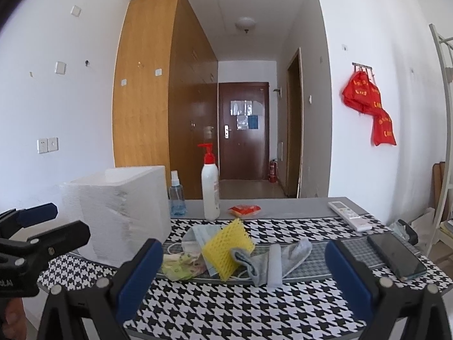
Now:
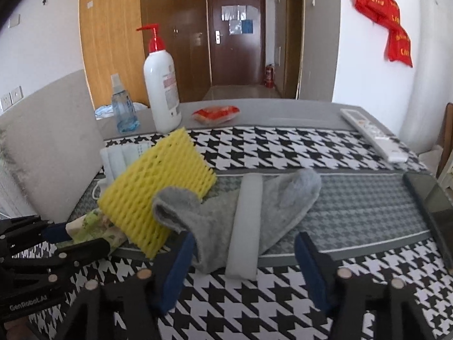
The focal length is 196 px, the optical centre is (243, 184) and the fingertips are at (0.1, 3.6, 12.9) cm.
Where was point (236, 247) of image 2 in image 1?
[271, 274]
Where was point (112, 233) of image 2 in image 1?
[193, 269]
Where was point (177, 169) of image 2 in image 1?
[238, 239]
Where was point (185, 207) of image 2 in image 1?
[246, 256]
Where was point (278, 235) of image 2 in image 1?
[290, 270]
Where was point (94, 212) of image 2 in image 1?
[188, 255]
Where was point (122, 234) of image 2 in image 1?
[204, 271]
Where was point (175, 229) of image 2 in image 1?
[244, 264]
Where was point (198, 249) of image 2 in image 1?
[256, 273]
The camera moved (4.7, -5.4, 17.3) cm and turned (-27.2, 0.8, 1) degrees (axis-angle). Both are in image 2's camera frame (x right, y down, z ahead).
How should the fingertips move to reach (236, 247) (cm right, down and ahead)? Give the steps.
Same point in image 1: (271, 274)
Lens distortion: too large to triangulate
Depth ≈ 14.6 cm
Right of the camera = (x - centre x) · depth / focal length = (236 - 243) · 14.6 / 196 = -0.5 cm
Down from the camera = (y - centre y) · depth / focal length = (247 - 184) · 14.6 / 196 = 4.7 cm
From the fingertips = (right, down, depth) - fingertips = (-0.5, 4.7, 14.6) - (0.1, 3.6, 12.9) = (-0.6, 1.1, 1.7) cm
Between the fingers? maybe
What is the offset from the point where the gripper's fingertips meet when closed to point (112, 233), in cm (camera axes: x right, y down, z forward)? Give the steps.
Same point in image 1: (193, 269)
Lens distortion: too large to triangulate
Depth ≈ 14.7 cm
Right of the camera ≈ -12.1 cm
Down from the camera ≈ 4.5 cm
From the fingertips = (right, down, depth) - fingertips = (-12.1, 4.5, 14.7) - (0.1, 3.6, 12.9) = (-12.2, 0.9, 1.8) cm
Between the fingers? no
